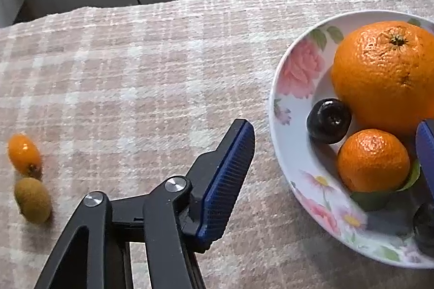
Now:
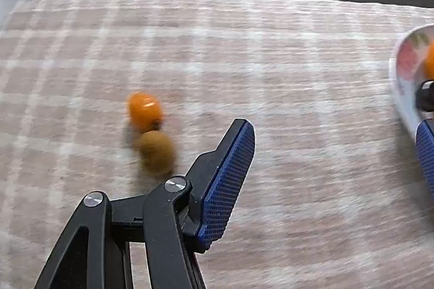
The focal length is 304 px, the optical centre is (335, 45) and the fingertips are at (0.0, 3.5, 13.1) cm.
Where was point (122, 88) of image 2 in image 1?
[12, 127]
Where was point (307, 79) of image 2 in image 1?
[183, 103]
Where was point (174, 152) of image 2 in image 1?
[48, 200]
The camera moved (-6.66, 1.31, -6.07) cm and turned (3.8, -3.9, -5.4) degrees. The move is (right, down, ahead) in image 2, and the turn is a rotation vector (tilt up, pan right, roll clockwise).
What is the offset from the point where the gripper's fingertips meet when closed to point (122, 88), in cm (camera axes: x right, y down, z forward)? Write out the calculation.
In image 1: (12, 127)
Lens distortion: too large to triangulate
Estimated depth ≈ 18.6 cm
Right of the camera ≈ -16.0 cm
Down from the camera ≈ 3.2 cm
From the fingertips = (right, down, depth) - fingertips = (-16.0, 3.2, 18.6) - (0.0, 3.5, 13.1) = (-16.0, -0.3, 5.5) cm
Would closing now pinch that exact spot? no
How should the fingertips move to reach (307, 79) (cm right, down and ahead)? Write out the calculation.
In image 1: (183, 103)
Lens distortion: too large to triangulate
Estimated depth ≈ 24.1 cm
Right of the camera = (x - centre x) × depth / focal length = (307 - 335) × 24.1 / 304 = -2.2 cm
Down from the camera = (y - centre y) × depth / focal length = (79 - 45) × 24.1 / 304 = 2.7 cm
From the fingertips = (right, down, depth) - fingertips = (-2.2, 2.7, 24.1) - (0.0, 3.5, 13.1) = (-2.2, -0.8, 11.0) cm
Would closing now pinch that exact spot? no
